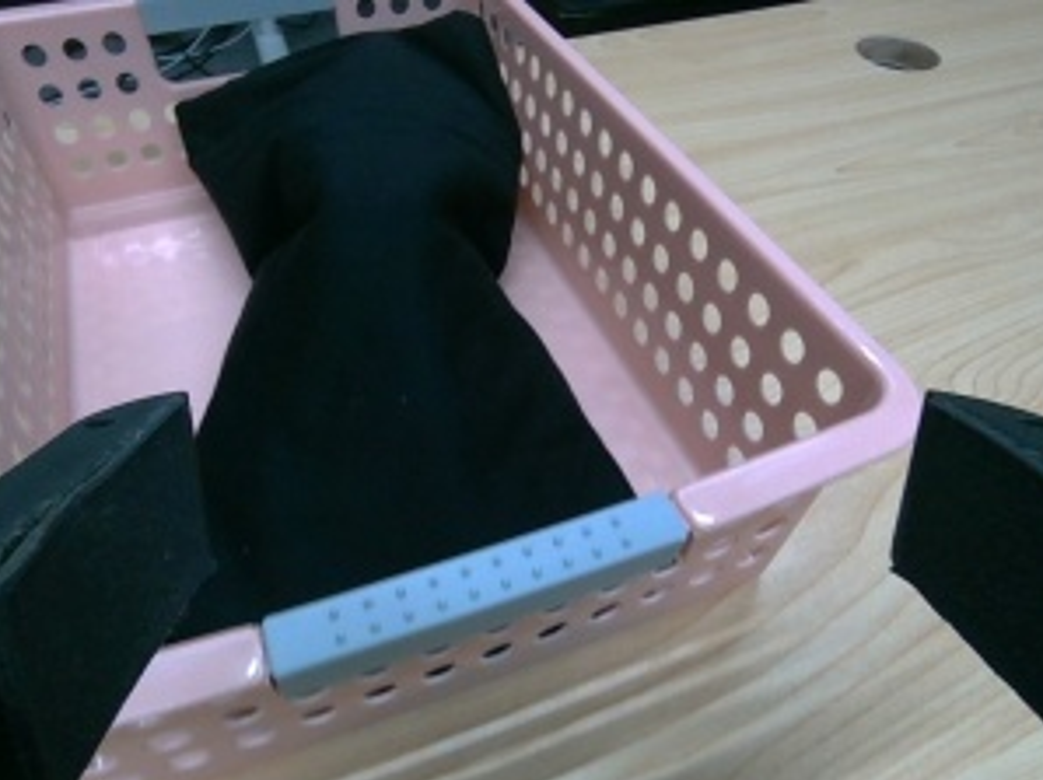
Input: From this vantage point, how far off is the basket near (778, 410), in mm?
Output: 207mm
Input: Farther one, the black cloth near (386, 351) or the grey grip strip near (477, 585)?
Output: the black cloth
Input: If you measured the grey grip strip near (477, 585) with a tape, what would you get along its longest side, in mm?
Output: 80mm
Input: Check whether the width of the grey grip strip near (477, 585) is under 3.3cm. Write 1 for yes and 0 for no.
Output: 1
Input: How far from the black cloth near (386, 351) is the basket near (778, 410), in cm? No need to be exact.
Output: 11cm
